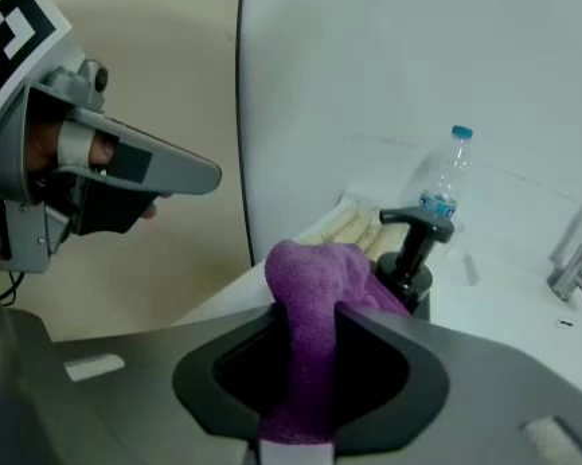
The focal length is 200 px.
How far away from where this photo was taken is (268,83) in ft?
1.403

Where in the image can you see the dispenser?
(411, 253)

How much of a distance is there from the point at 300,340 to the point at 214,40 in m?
0.623

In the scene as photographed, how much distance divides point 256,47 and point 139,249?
1.833 ft

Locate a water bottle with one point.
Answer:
(442, 183)

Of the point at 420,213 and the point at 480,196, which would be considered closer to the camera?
the point at 420,213

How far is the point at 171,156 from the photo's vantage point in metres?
0.112

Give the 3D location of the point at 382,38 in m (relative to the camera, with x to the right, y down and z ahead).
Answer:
(0.162, -0.367, 0.257)

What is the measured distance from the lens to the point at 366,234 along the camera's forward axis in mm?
303

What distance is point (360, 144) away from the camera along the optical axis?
0.369 meters

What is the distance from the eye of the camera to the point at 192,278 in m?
0.515

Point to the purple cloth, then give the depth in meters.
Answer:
(307, 304), 0.092 meters

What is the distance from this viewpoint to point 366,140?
0.360m

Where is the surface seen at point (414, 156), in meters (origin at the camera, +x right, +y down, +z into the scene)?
(0.231, -0.141, 0.320)

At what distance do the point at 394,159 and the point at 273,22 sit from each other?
45.5cm

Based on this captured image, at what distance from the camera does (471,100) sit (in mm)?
221

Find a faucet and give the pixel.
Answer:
[577,269]

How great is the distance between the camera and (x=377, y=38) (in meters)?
0.262

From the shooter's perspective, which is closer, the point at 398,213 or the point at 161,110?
the point at 398,213

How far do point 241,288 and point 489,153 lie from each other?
43.8 cm

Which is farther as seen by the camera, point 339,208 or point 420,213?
point 339,208
